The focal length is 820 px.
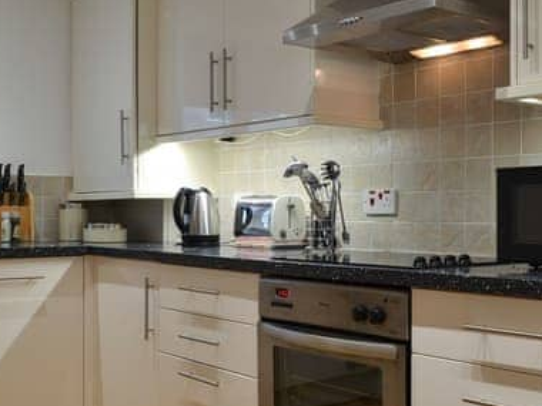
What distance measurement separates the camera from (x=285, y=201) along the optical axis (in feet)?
10.6

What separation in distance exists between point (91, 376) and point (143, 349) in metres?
0.42

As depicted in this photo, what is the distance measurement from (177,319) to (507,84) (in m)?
1.37

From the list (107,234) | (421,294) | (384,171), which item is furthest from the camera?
(107,234)

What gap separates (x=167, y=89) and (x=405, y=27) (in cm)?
138

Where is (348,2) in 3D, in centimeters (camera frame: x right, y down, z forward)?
(24, -63, 257)

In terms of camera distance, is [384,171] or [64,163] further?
[64,163]

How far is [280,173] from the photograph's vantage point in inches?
134

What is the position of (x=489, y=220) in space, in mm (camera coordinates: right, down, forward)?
(700, 55, 2608)

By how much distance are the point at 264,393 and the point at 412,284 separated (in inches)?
27.4

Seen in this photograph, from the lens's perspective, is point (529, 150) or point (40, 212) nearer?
point (529, 150)

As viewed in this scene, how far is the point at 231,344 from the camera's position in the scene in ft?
8.54

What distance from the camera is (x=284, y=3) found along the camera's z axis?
2.92 m

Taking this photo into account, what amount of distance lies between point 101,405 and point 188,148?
118 centimetres

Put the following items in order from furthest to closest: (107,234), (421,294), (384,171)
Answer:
(107,234) > (384,171) > (421,294)

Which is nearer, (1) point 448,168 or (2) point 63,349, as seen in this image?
(1) point 448,168

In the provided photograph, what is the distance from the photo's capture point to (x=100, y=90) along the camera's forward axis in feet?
12.6

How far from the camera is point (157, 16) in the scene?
11.8ft

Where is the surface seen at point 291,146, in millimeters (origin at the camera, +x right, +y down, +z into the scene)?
(85, -234, 3342)

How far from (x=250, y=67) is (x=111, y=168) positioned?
1004mm

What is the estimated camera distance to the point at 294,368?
237cm

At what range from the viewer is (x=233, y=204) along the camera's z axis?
368cm

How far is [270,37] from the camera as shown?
117 inches
